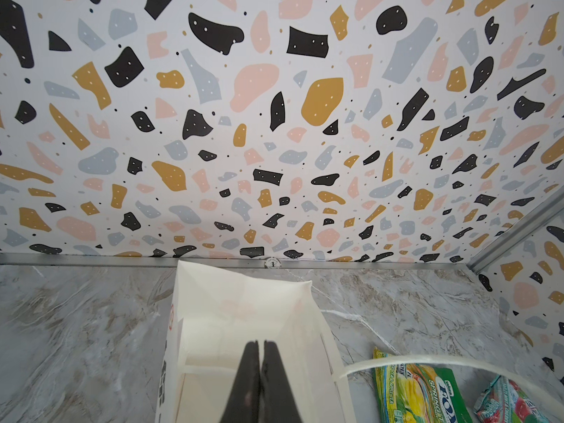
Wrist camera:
the spot at pixel (x=381, y=135) observed depth: 405 mm.
the spot at pixel (x=330, y=316) observed depth: 480 mm.
the spot at pixel (x=404, y=204) observed depth: 527 mm.
the spot at pixel (x=420, y=276) observed depth: 628 mm.
